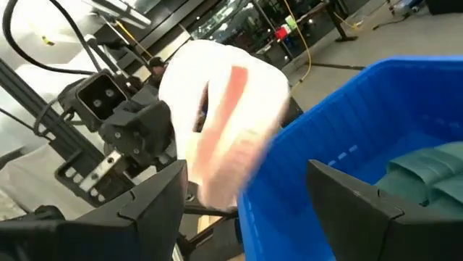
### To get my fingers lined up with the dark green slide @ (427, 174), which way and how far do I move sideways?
32.4 cm to the right

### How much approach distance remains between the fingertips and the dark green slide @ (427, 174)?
24.9 cm

